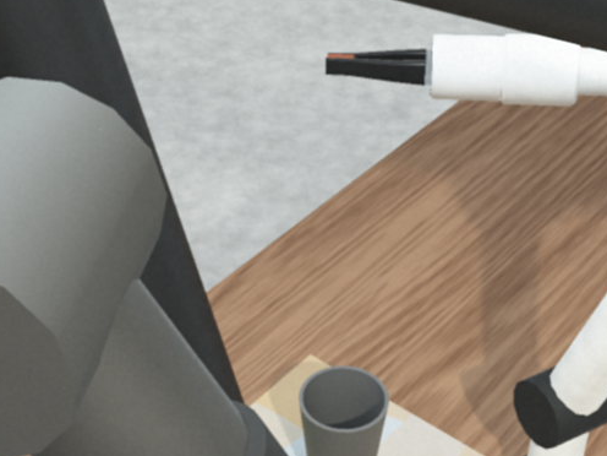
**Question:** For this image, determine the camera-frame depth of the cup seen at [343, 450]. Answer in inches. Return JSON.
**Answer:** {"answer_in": 34.6}

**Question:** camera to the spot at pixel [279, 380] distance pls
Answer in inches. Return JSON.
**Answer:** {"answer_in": 41.2}

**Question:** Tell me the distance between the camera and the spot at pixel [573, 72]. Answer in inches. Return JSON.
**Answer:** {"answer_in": 38.8}

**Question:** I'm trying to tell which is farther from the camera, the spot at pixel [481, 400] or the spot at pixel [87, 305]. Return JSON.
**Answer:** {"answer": "spot at pixel [481, 400]"}

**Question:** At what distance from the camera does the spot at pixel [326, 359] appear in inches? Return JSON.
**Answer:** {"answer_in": 42.0}

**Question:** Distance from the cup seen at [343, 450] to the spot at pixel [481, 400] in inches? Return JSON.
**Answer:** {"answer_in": 7.8}

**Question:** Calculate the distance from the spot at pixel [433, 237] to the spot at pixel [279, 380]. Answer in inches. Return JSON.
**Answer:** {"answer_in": 10.2}

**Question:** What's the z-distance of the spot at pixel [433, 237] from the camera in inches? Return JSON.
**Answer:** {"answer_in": 47.5}

